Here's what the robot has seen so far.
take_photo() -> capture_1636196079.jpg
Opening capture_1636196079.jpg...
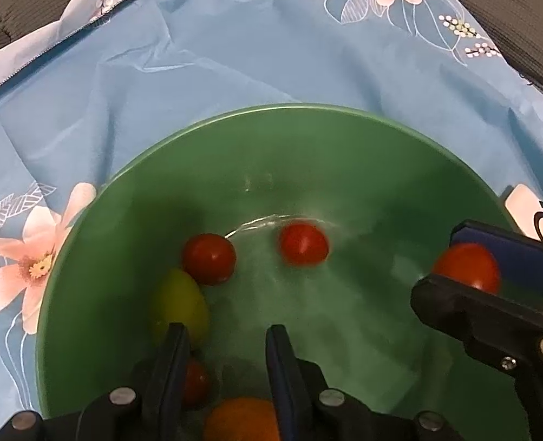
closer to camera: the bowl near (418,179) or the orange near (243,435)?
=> orange
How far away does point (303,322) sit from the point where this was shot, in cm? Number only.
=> 17.3
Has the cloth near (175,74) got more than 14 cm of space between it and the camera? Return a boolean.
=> True
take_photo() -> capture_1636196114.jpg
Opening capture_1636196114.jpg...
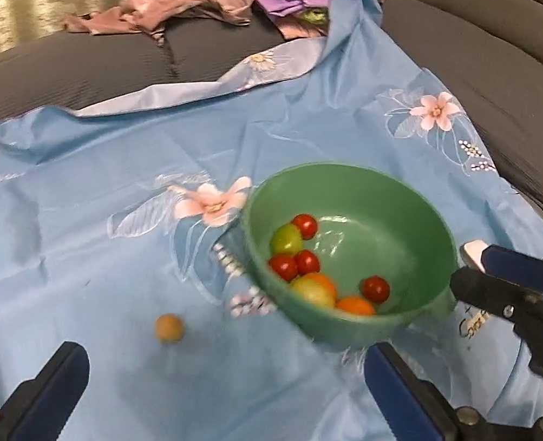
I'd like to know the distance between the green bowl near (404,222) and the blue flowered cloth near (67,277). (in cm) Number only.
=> 37.6
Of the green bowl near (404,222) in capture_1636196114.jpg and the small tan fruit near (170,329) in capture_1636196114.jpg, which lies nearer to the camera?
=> small tan fruit
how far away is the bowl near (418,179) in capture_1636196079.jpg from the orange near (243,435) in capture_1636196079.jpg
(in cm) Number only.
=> 14.2
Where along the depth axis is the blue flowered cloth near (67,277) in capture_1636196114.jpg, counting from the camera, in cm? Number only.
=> 30.2
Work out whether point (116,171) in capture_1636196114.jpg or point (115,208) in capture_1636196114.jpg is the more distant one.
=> point (116,171) in capture_1636196114.jpg
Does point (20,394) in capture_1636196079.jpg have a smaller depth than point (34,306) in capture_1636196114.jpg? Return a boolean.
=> True
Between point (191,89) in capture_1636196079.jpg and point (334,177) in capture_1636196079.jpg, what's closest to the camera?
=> point (334,177) in capture_1636196079.jpg
